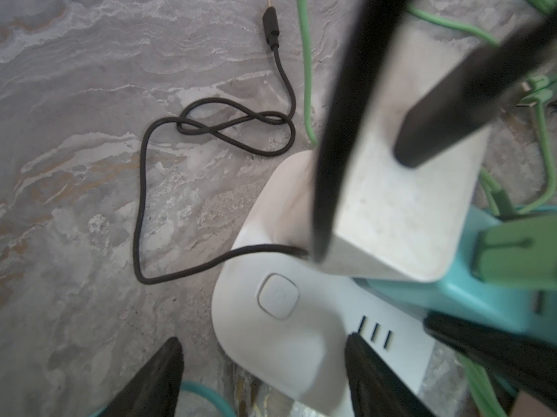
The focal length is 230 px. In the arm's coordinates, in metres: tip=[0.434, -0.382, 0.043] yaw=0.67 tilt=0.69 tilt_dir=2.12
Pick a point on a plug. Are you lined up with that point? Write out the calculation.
Plug: pixel (270, 21)
Spot straight below the gripper: (261, 348)
Offset right in the picture ≈ 0.008 m
Offset up in the picture ≈ 0.174 m
Picture right, in the arm's axes = (cos(yaw), sin(yaw)) = (cos(0.67), sin(0.67)) = (0.784, 0.621)
Picture up, in the arm's axes = (-sin(yaw), cos(yaw)) = (-0.621, 0.784)
Move = offset right · picture right + offset up · picture up = 0.008 · (0.784, 0.621) + 0.174 · (-0.621, 0.784) = (-0.102, 0.141) m
Target = tip + move = (0.434, -0.382) + (-0.102, 0.141) = (0.332, -0.241) m
Length of the move = √((-0.102)² + 0.141²) = 0.174 m
Lined up (within 0.02 m)? 0.174 ≥ 0.02, so no
